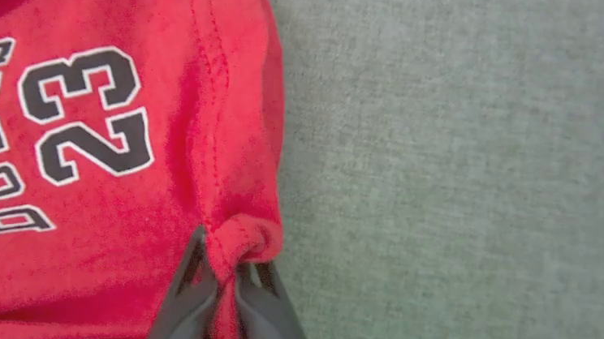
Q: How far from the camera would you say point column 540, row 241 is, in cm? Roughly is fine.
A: 11 centimeters
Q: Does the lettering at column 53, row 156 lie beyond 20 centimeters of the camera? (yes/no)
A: no
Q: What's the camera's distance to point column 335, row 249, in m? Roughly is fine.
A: 0.11 meters
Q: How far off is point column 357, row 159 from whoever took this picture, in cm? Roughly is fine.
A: 12 centimeters
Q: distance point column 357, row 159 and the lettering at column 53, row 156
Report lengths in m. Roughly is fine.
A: 0.09 meters
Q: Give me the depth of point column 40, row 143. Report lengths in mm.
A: 113 millimeters
